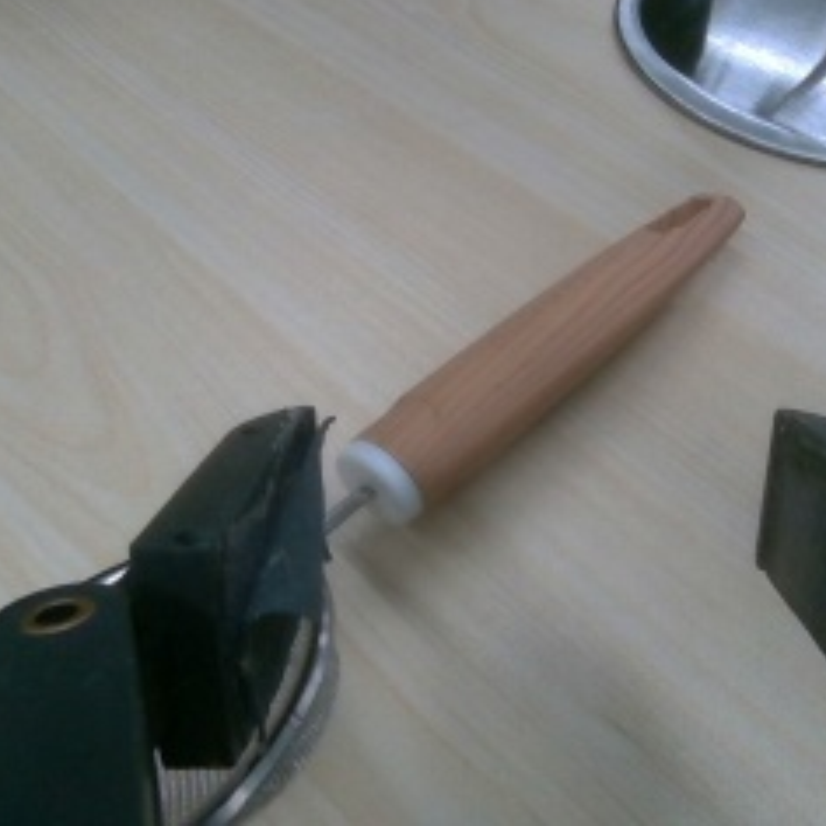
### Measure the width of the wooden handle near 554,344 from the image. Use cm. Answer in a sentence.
It's about 2.2cm across.

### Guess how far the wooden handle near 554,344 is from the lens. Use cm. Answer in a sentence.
The camera is 15.9cm from the wooden handle near 554,344.

